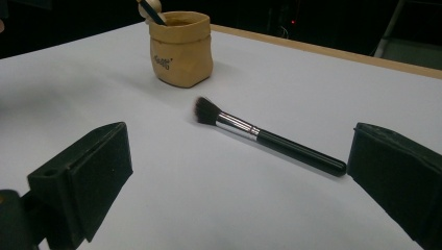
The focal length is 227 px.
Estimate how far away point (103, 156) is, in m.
0.06
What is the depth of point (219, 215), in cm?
15.4
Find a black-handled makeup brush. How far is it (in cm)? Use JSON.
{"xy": [266, 137], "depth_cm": 19.6}
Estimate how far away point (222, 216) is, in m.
0.15
